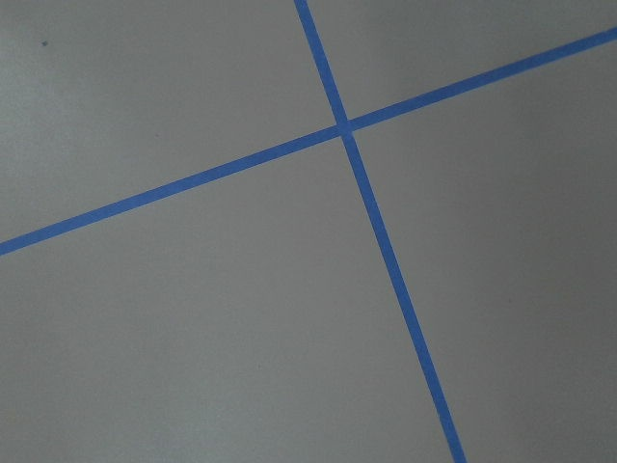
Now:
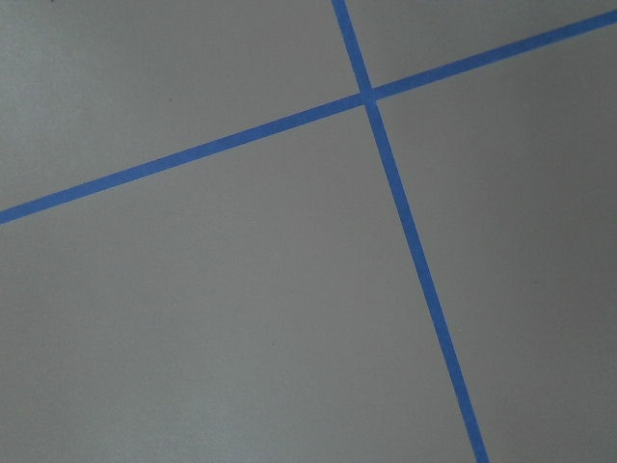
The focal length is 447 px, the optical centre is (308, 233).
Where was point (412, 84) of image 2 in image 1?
[385, 115]
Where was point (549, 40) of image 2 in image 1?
[512, 71]
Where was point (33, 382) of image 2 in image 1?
[30, 408]
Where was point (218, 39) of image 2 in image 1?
[202, 77]
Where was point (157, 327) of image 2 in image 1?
[149, 351]
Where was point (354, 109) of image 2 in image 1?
[331, 140]
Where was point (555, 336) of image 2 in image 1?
[529, 348]
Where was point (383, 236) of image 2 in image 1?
[362, 258]
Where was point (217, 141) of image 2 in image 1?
[203, 172]
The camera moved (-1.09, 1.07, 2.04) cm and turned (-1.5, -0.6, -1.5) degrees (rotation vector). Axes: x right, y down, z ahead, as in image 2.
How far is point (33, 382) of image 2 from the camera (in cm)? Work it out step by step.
In image 1: (30, 408)
Lens distortion: small
Without the rotation = (30, 408) rotated by (1.5, 0.6, 1.5) degrees = (35, 386)
Disparity in y = 386 − 382 = 4 px, too small to triangulate
Depth by eye ≈ 37.4 cm
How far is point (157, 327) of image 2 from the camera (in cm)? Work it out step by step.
In image 1: (149, 351)
Lens distortion: small
Without the rotation = (149, 351) rotated by (1.5, 0.6, 1.5) degrees = (152, 334)
Disparity in y = 334 − 327 = 7 px, too small to triangulate
Depth by eye ≈ 37.1 cm
